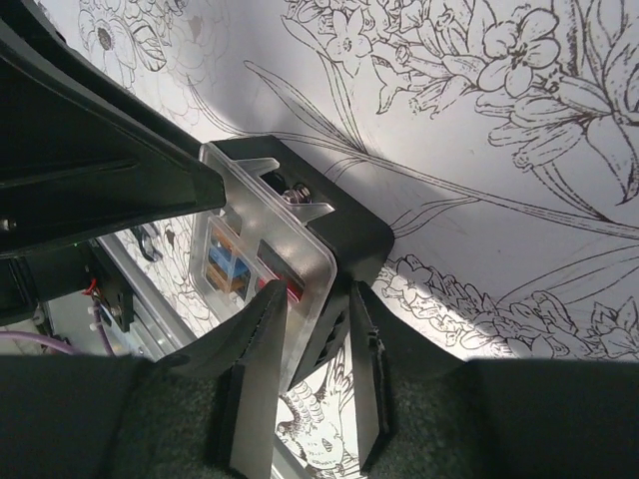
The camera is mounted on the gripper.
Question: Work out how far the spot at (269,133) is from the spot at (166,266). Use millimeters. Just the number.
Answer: 184

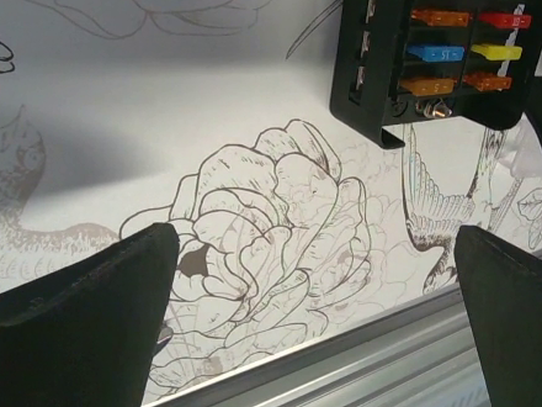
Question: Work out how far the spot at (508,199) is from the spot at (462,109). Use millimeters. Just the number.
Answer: 124

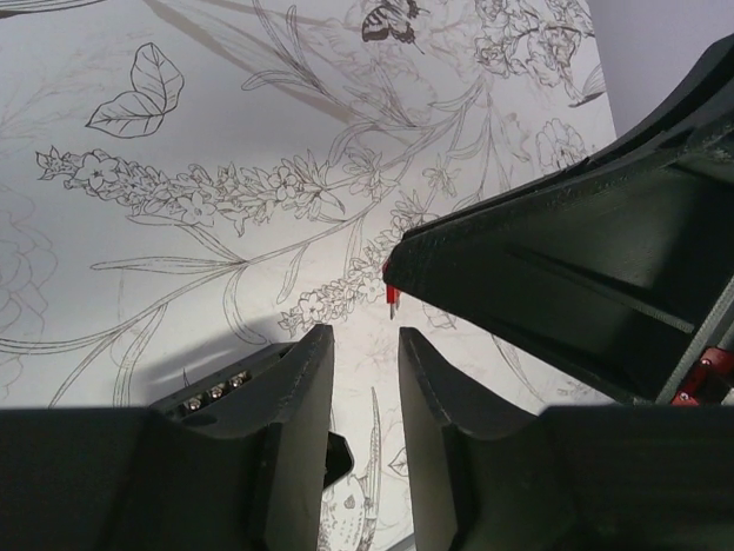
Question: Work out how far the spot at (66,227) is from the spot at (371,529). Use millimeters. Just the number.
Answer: 263

